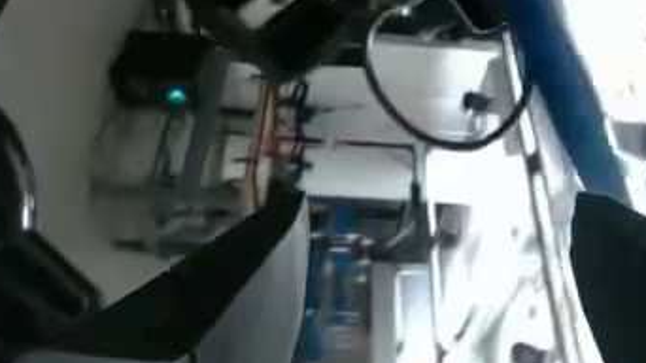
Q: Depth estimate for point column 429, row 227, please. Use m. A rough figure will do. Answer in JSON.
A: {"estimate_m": 4.7}
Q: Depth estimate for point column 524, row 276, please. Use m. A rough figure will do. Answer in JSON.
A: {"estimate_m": 4.1}
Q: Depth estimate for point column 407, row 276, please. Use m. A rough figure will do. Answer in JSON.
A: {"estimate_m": 4.7}
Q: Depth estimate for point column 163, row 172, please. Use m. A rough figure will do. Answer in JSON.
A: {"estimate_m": 3.7}
